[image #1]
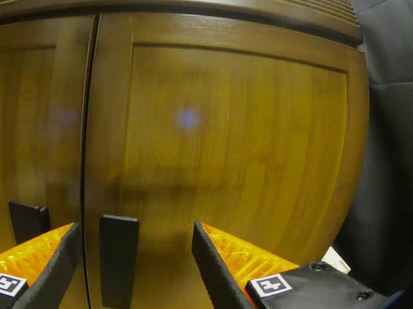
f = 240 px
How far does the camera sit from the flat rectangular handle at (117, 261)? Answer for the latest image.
About 166 mm.
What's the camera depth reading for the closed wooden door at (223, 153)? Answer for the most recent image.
About 186 mm.
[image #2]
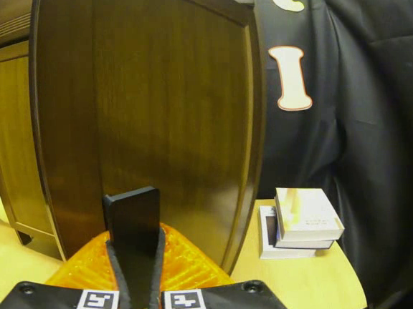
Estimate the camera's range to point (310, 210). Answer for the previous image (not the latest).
About 215 mm.
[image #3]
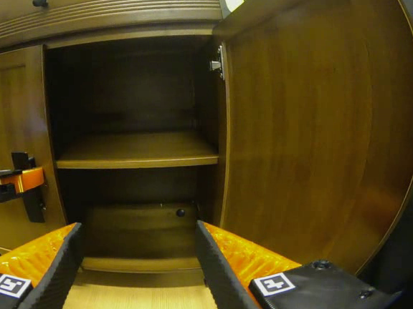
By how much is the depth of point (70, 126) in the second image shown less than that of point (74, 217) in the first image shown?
70 mm.
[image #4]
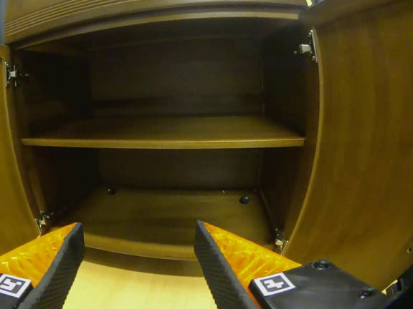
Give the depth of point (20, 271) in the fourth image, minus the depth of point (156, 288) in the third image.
-405 mm.
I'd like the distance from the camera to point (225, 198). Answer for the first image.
About 195 mm.
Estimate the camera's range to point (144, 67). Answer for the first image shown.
About 162 mm.
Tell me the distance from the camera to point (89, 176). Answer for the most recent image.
About 696 mm.
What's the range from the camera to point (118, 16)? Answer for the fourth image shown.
About 272 mm.
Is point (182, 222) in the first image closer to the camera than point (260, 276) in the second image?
Yes.
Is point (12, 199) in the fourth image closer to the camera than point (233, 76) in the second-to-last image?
No.
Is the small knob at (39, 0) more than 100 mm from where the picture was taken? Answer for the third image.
Yes.
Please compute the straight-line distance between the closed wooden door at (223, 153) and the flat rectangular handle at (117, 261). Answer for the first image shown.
About 136 mm.
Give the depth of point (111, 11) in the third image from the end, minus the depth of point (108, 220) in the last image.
-453 mm.
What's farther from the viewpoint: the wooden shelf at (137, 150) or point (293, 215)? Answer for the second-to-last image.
The wooden shelf at (137, 150).
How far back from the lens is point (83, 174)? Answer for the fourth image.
About 652 mm.
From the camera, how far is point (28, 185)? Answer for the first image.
About 165 mm.
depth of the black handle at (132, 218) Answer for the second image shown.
About 117 mm.
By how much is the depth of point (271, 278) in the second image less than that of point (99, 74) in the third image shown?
97 mm.
